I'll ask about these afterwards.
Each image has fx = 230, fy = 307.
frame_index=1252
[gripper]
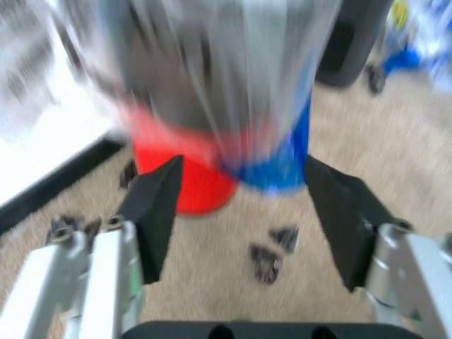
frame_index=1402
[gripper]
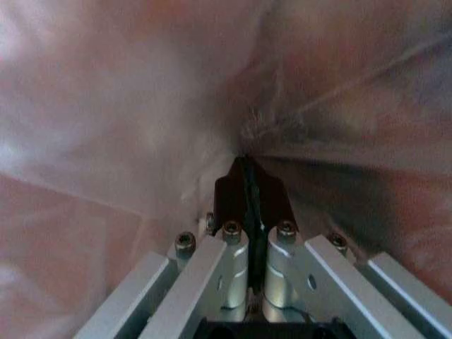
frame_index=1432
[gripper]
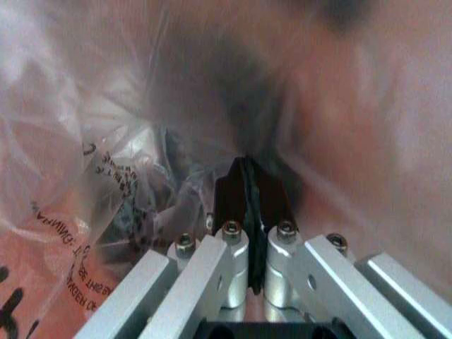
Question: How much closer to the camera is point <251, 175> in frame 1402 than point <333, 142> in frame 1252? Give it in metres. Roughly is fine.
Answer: 0.51

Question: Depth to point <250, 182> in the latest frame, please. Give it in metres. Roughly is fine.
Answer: 0.12

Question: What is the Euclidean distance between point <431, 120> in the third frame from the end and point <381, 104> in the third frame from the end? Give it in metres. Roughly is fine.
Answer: 0.14

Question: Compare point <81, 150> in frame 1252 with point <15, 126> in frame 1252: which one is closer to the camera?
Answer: point <15, 126> in frame 1252

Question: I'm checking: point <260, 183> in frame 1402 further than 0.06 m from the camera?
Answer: yes

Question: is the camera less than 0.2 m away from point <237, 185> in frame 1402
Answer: yes

